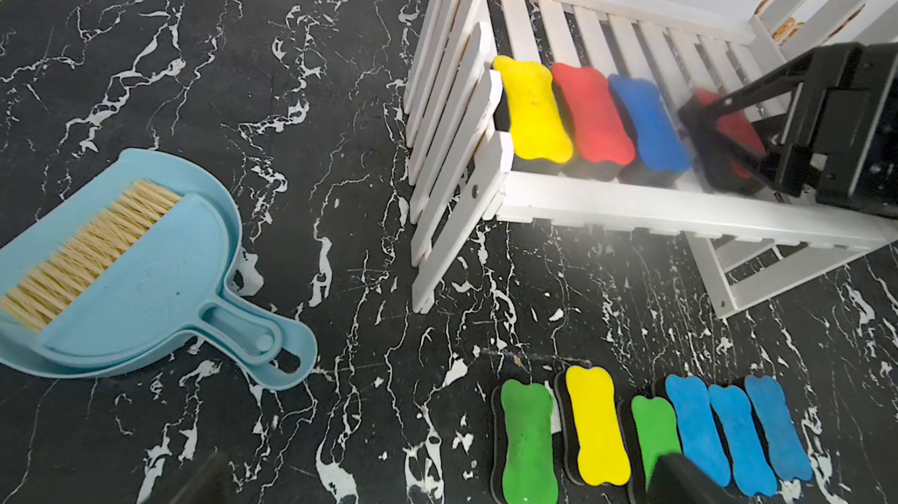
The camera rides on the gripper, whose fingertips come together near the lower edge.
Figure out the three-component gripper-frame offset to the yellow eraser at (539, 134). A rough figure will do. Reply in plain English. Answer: Roughly 5cm to the right, 2cm up and 17cm forward.
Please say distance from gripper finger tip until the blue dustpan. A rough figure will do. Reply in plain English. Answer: The fingertips are 24cm from the blue dustpan.
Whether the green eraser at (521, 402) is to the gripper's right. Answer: yes
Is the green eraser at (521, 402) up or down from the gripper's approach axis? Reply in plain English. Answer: In gripper coordinates, the vertical direction toward the green eraser at (521, 402) is down.
